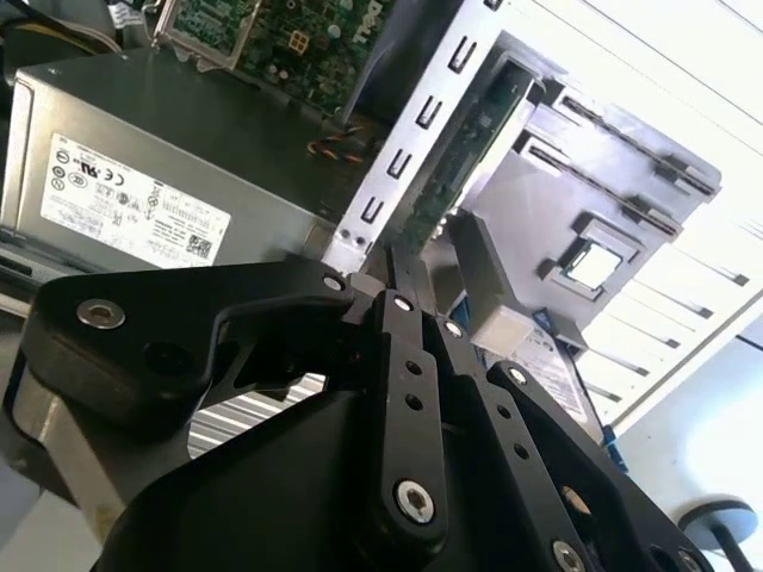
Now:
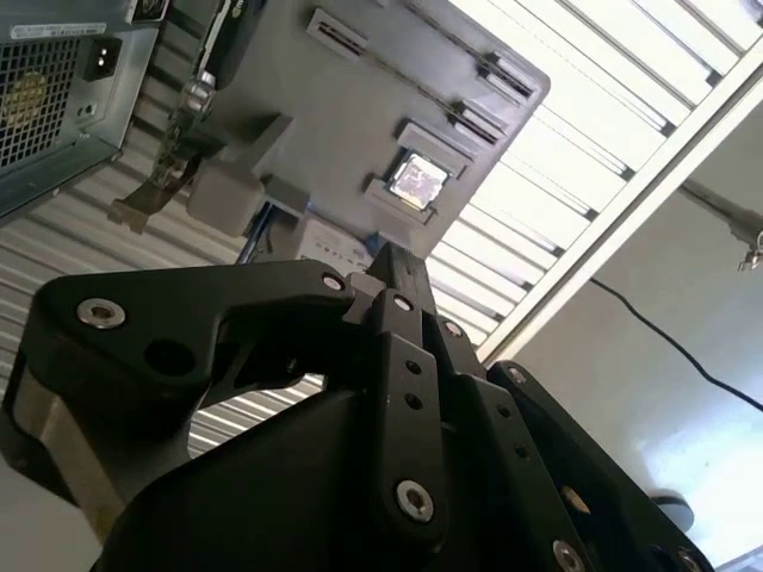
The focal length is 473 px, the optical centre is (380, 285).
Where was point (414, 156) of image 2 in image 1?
[593, 246]
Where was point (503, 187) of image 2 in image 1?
[665, 264]
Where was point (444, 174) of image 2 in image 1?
[617, 259]
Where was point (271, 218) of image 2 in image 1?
[468, 309]
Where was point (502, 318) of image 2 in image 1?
[647, 373]
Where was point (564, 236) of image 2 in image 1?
[715, 301]
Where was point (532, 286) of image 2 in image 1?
[679, 344]
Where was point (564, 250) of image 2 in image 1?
[713, 313]
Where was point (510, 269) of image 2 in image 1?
[662, 332]
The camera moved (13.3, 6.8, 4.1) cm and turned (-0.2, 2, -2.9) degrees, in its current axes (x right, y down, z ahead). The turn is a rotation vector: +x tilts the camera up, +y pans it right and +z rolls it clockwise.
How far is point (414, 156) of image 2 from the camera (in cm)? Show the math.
In image 1: (593, 246)
Lens distortion: small
Corrected for the turn = (593, 246) rotated by (0.2, -2, 2.9) degrees = (575, 255)
Parallax in x = 575 − 414 = 161 px
Pixels from centre = 575 − 380 = 195 px
Depth = (focal length × move right − pixels from centre × move ahead) / parallax = (473 × 13.3 − 195 × 4.1) / 161 = (6290.9 − 799.5) / 161 = 5491.4 / 161 = 34.1 cm
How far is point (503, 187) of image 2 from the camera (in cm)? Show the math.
In image 1: (665, 264)
Lens distortion: small
Corrected for the turn = (665, 264) rotated by (0.2, -2, 2.9) degrees = (644, 277)
Parallax in x = 644 − 503 = 141 px
Pixels from centre = 644 − 380 = 264 px
Depth = (focal length × move right − pixels from centre × move ahead) / parallax = (473 × 13.3 − 264 × 4.1) / 141 = (6290.9 − 1082.4) / 141 = 5208.5 / 141 = 36.9 cm
